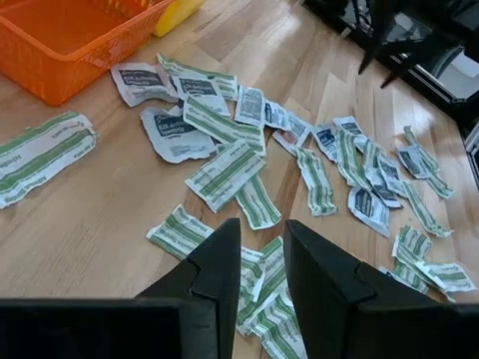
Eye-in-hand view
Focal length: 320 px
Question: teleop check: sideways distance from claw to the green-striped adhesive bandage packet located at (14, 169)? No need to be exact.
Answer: 14 cm left to line up with the green-striped adhesive bandage packet located at (14, 169).

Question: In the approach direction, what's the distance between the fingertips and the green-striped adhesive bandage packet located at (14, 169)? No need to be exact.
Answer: Around 9 cm to go.

